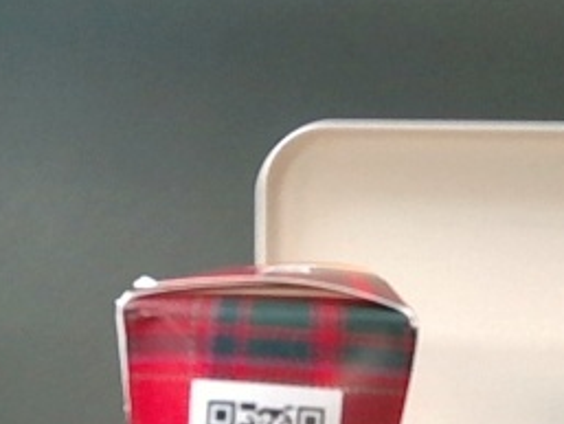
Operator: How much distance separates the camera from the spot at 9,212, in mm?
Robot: ~431 mm
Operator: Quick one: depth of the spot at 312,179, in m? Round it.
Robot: ~0.42 m
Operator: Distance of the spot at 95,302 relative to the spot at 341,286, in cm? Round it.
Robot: ~33 cm
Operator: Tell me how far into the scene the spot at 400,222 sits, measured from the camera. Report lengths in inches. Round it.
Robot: ~16 in
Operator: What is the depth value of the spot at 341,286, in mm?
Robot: ~111 mm
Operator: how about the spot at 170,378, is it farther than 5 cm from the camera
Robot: yep
